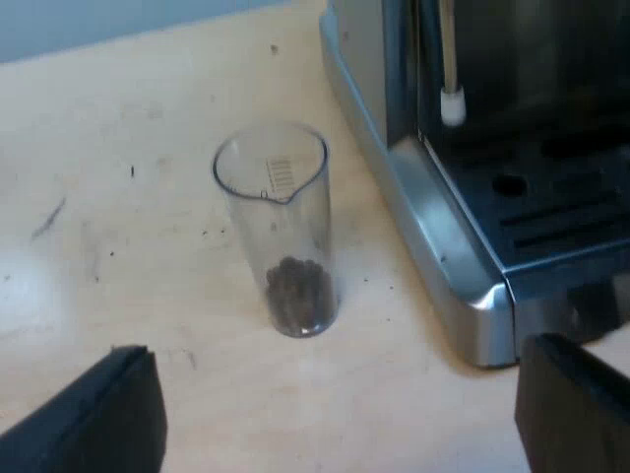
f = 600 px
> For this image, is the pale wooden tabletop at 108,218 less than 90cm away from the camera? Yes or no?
Yes
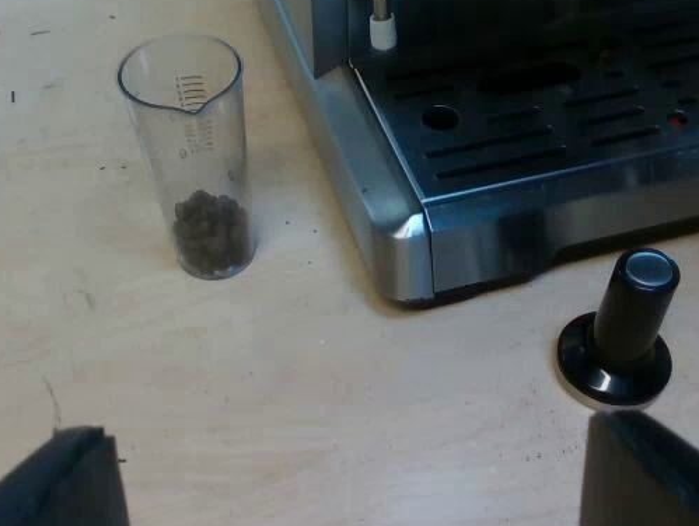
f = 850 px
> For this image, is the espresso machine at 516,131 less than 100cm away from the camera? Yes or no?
Yes
